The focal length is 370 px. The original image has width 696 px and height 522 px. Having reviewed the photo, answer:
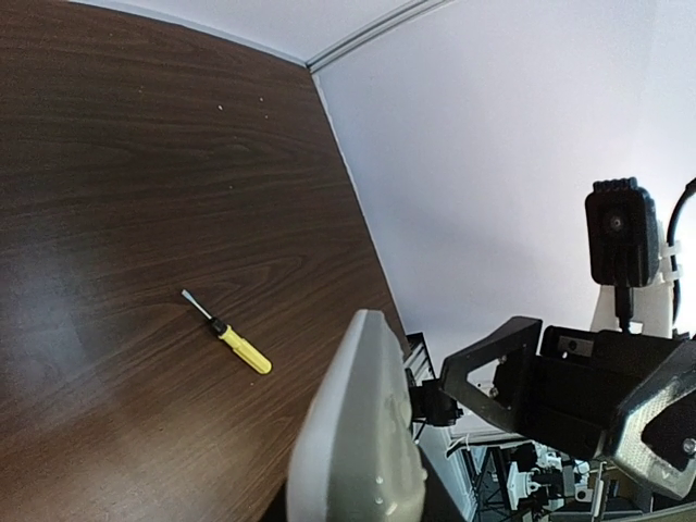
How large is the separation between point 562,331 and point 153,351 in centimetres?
35.6

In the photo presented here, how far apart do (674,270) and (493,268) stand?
0.611 meters

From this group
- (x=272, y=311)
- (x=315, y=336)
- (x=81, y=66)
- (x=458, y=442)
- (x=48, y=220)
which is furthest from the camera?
(x=458, y=442)

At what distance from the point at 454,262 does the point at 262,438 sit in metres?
0.544

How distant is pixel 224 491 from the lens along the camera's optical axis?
1.108 feet

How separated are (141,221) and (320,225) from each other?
0.335m

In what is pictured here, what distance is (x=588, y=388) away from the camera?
0.158m

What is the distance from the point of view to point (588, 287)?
25.89 inches

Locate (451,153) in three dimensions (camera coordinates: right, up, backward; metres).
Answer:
(0.199, 0.248, -0.729)

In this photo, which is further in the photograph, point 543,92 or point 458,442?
point 458,442

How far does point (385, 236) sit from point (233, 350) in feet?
1.664

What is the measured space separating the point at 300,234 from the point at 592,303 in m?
0.602

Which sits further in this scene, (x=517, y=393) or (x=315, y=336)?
(x=315, y=336)

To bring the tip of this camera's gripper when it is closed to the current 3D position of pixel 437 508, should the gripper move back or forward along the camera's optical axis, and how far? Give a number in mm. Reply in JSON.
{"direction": "back", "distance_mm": 26}

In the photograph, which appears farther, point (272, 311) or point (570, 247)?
point (570, 247)

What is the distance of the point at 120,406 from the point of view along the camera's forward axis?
27.7cm

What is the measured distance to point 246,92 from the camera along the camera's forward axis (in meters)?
0.553

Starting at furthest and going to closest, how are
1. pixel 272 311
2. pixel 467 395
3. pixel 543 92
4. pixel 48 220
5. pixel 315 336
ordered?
pixel 543 92 → pixel 315 336 → pixel 272 311 → pixel 48 220 → pixel 467 395

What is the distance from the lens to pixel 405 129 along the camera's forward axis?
2.498 ft

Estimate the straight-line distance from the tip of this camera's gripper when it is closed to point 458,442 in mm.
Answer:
897

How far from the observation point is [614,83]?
541mm

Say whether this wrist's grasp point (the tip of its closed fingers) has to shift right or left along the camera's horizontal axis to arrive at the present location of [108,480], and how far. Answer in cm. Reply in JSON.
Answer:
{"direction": "left", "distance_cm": 22.5}

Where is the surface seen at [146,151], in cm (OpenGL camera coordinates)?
(-25.0, 14.2, -36.9)

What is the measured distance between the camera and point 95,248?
0.296 meters

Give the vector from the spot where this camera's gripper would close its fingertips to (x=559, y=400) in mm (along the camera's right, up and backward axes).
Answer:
(109, -17, -78)

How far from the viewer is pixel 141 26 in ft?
1.253

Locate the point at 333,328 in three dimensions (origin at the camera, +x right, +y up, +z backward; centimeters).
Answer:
(-4.0, -9.3, -59.2)
